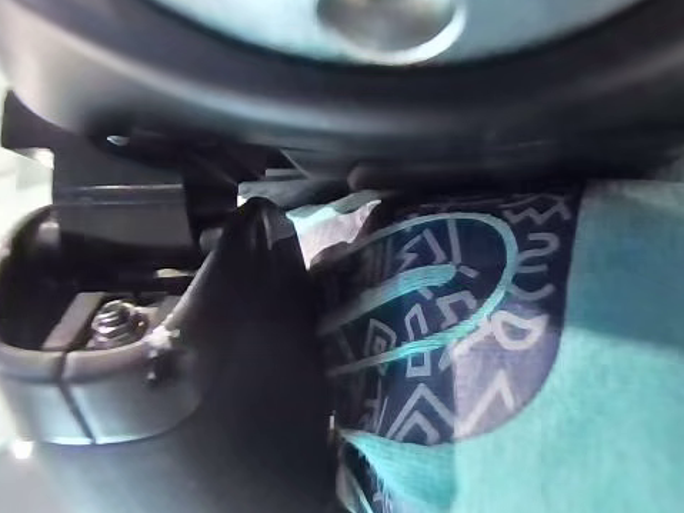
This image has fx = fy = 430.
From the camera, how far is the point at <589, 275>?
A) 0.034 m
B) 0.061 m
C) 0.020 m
B
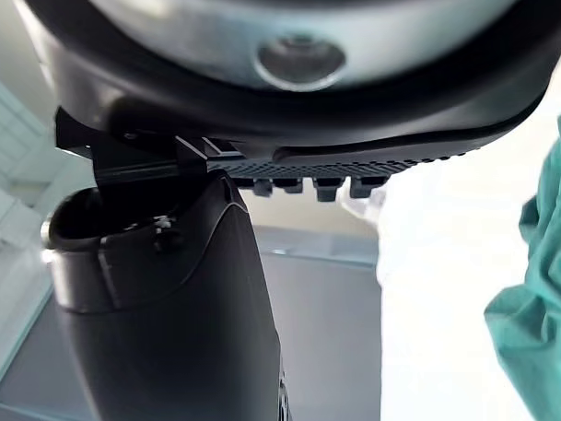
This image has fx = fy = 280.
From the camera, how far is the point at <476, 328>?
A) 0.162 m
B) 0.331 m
B
